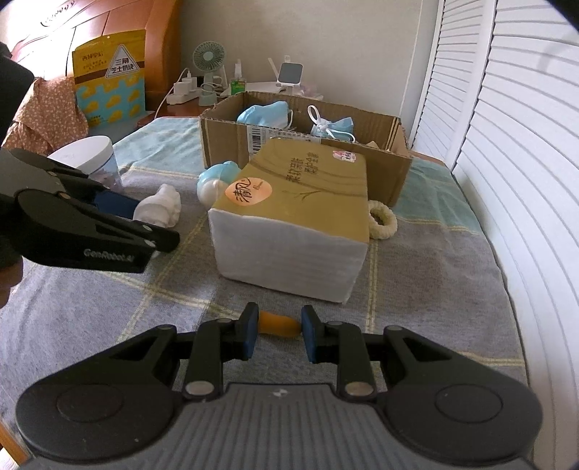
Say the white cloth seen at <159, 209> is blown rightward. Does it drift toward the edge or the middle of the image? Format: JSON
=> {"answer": "the middle"}
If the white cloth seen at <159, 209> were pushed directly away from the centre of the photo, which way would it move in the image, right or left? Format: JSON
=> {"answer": "left"}
